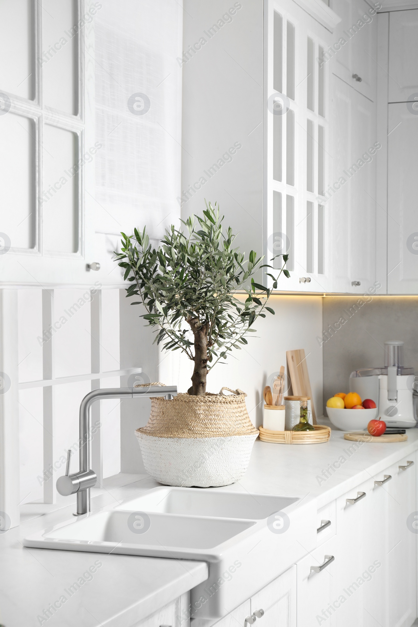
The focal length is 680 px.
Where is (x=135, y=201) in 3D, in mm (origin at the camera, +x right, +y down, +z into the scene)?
(-221, -338, 2039)

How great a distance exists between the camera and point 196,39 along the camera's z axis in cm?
236

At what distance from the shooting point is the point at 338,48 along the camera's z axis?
2.91 metres

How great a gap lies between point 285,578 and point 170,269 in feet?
3.06

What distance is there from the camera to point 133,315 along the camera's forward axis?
226 cm

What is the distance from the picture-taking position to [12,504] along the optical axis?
1.66m

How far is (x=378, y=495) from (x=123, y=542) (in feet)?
4.07

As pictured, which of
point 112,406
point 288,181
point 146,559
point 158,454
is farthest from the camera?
point 112,406

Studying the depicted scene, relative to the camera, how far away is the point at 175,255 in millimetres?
2014

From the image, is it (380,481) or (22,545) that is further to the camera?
(380,481)

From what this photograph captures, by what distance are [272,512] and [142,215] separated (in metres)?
0.95

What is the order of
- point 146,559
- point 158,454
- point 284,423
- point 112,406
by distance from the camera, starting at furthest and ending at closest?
point 112,406 > point 284,423 > point 158,454 > point 146,559

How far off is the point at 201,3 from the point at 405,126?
136 centimetres

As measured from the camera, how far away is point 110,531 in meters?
1.74

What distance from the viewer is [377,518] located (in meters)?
2.49

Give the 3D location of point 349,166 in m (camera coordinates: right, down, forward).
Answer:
(0.63, -0.66, 3.04)

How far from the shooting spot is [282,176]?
2400mm

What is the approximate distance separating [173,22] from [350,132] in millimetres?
1070

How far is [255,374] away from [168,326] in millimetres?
806

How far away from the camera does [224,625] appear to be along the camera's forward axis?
4.79 ft

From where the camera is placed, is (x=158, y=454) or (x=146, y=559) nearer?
(x=146, y=559)

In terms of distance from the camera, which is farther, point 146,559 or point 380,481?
point 380,481

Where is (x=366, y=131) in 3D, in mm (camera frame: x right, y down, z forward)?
(752, -865, 3230)
